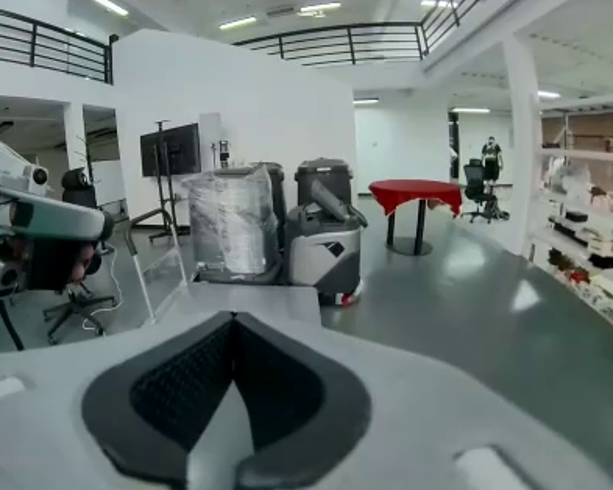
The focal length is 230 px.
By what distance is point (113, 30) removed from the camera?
9.970ft

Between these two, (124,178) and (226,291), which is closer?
(226,291)

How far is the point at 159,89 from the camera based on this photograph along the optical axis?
2746mm

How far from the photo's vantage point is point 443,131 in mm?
5338

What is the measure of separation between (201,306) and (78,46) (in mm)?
4689

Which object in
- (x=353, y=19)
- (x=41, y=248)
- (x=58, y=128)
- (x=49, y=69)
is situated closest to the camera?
(x=41, y=248)

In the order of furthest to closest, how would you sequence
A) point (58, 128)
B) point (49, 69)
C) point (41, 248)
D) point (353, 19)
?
point (353, 19) > point (58, 128) > point (49, 69) > point (41, 248)

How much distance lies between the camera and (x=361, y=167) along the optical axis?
5.755 metres

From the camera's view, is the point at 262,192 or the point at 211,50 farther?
the point at 211,50

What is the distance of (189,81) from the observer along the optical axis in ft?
8.865

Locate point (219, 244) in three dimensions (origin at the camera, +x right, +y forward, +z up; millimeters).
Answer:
(-680, 1790, -7)

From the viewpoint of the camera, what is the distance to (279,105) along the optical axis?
9.229 feet

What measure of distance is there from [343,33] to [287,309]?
17.042 feet

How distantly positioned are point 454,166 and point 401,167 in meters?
1.843

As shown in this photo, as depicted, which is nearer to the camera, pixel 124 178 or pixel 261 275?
pixel 261 275

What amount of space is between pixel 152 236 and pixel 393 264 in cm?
332.6

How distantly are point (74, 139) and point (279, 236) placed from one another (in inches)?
136.37

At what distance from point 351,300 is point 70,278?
189.4 centimetres

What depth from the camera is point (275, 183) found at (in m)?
2.480

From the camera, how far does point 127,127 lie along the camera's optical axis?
9.811 ft

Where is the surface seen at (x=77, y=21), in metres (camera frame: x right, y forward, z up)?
(-4.547, 2.039, 4.730)

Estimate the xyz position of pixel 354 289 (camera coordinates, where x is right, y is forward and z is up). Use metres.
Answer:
(0.375, 1.905, -0.342)

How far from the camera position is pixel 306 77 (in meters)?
2.677
